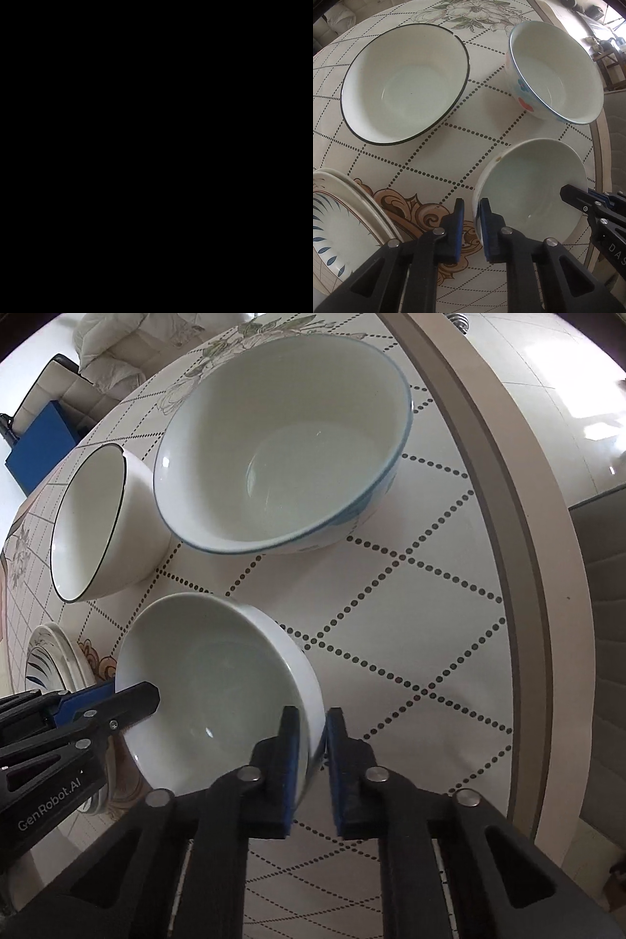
Distance from camera to the spot at (x=136, y=438) minus distance to the spot at (x=313, y=723): what is it (mm)?
Answer:
107 mm
Depth estimate for the round table at (x=410, y=626), please. Give it in mm.
Answer:
140 mm
Judging from the image, how far is the spot at (x=254, y=783) from the round table at (x=410, y=626) (mm)?
Answer:
103 mm
Is the spot at (x=391, y=526) nearer the camera than the spot at (x=254, y=783) is?
Answer:
no
Need depth of the spot at (x=463, y=408) from the camera. Give it in mm.
Answer:
124 mm
